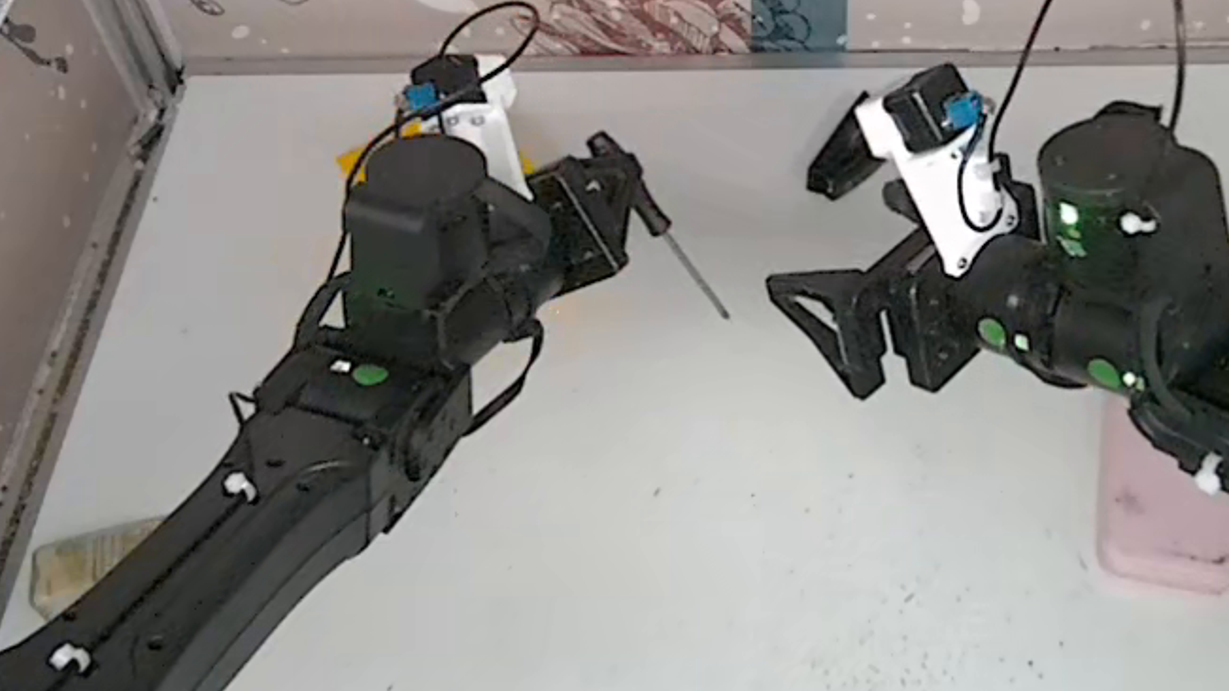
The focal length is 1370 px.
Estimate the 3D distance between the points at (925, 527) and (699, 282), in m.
0.25
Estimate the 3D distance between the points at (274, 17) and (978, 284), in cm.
82.2
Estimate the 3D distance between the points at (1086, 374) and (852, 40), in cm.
68.7
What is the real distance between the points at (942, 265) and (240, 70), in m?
0.85
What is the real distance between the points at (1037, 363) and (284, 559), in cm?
33.5
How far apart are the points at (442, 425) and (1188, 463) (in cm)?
32.7
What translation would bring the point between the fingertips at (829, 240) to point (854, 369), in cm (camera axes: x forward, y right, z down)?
-8.5, 0.6, 5.7
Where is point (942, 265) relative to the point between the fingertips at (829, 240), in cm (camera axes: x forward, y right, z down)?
-9.6, 4.7, 0.7
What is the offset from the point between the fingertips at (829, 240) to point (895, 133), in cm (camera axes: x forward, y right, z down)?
-9.8, 2.4, -5.4
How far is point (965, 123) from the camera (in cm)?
61.6
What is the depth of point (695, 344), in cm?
85.7
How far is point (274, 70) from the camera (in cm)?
126.9
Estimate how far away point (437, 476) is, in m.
0.65
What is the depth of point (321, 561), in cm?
56.4
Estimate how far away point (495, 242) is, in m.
0.72
